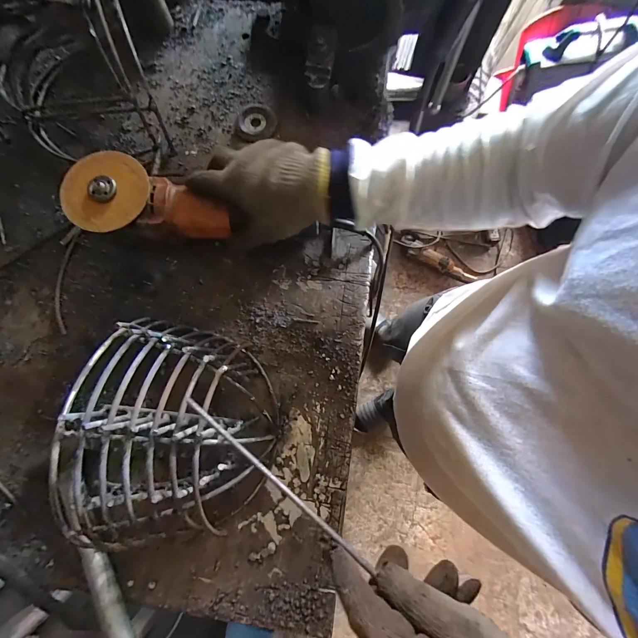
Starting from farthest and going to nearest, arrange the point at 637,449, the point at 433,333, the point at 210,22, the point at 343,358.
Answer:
1. the point at 210,22
2. the point at 343,358
3. the point at 433,333
4. the point at 637,449

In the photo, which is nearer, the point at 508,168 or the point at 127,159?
the point at 508,168

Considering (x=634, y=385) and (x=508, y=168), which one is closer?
(x=634, y=385)

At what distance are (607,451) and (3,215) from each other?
0.690 metres

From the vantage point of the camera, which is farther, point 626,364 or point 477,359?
point 477,359

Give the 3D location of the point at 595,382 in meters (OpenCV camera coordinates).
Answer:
(0.171, 0.039, 0.196)

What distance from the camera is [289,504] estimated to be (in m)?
0.361

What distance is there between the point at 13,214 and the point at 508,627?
5.228ft

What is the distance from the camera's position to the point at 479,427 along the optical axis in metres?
0.254

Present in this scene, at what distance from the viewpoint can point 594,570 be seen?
180mm

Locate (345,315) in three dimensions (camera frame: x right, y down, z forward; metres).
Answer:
(0.034, -0.004, 0.409)

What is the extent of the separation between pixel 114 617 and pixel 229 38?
0.752 m

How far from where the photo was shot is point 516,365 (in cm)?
24.7

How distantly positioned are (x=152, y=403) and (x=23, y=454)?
15.5 centimetres

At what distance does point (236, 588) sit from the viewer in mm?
340

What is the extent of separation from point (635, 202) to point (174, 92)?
567mm

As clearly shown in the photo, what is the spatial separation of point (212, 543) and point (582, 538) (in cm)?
33.9

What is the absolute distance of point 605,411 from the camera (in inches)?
7.48

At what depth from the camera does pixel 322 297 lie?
16.31 inches

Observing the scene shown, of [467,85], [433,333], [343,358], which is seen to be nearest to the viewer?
[433,333]

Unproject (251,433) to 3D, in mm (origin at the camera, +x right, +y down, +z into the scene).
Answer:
(-80, 137, 378)

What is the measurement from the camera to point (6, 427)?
1.267 ft

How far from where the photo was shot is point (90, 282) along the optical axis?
0.425 metres
